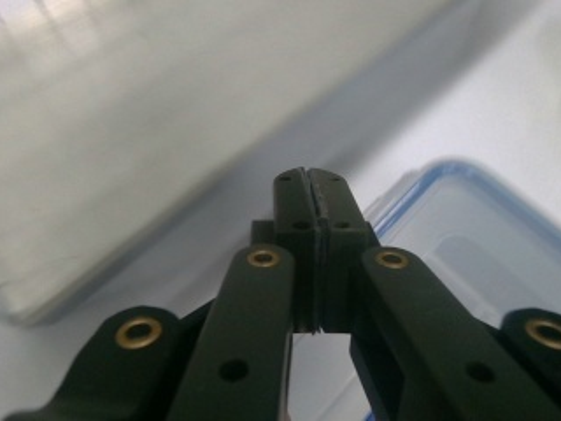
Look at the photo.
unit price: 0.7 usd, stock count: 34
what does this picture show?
a black gripper seen from its own camera, over a pale surface with a clear, blue-edged plastic item and a big whitish slab-like object.
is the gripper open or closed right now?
it's closed, with the two fingertips pressed together.
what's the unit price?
the unit price is 0.7 usd.
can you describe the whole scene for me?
a black gripper with brass-coloured rings at its joints reaches up from the bottom of the view. behind it on the right is a see-through plastic item with a blue rim, and a large off-white object with a straight edge fills the upper left. the background is pale and rather blurry.
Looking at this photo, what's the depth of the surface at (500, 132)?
Roughly 23.1 cm
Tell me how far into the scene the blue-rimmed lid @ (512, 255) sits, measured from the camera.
Roughly 19.9 cm
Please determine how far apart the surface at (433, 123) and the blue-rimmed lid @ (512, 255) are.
Roughly 8.6 cm
